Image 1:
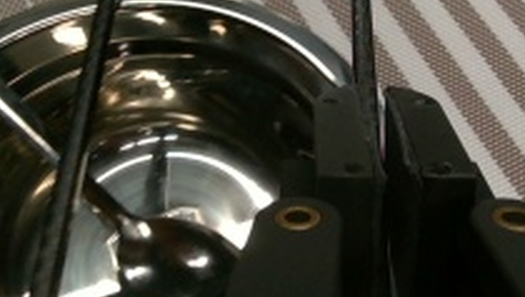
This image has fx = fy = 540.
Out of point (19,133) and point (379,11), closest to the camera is point (19,133).
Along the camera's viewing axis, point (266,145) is 176 mm out.
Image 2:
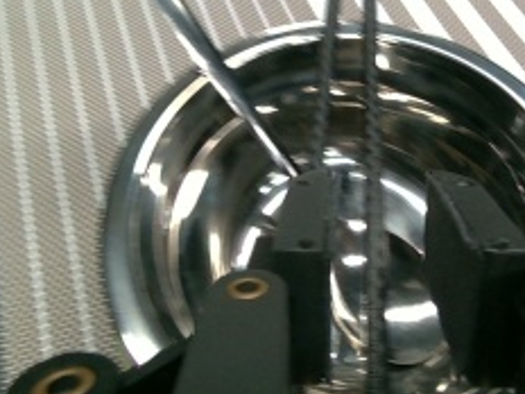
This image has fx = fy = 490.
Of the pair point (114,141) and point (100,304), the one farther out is point (114,141).
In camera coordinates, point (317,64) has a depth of 165 mm.
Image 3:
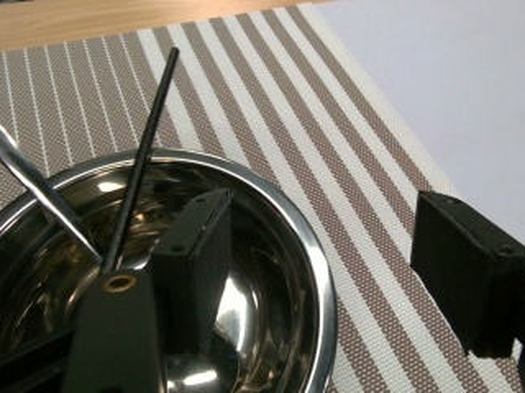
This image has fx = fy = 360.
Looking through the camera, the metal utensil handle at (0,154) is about 142 mm away.
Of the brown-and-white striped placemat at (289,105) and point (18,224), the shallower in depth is point (18,224).
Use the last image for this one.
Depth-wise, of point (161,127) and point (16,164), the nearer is point (16,164).
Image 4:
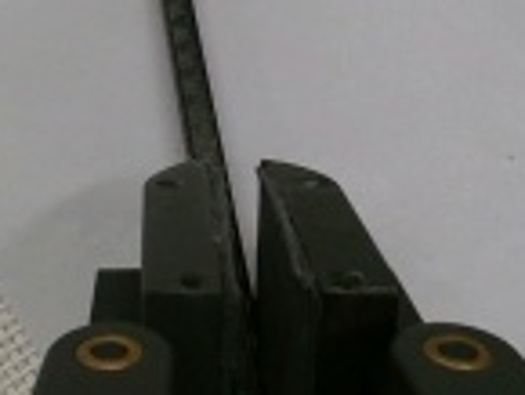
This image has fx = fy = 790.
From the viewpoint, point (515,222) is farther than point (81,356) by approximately 55 mm.
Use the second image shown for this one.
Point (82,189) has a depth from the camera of 200 mm.
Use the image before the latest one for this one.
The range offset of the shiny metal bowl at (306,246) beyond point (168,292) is 70 mm.
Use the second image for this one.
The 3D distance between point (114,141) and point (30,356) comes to 84 mm.
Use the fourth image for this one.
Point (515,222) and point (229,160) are 44 mm apart.
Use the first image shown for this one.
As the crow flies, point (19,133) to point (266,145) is 70 mm.
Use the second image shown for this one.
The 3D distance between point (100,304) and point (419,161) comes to 122 mm.
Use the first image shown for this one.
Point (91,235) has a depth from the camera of 176 mm.
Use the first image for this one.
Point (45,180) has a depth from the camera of 173 mm.
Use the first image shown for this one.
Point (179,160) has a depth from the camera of 185 mm.
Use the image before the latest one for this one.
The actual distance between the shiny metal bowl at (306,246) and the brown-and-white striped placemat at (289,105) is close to 137 mm.
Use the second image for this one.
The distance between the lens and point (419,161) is 174 mm.
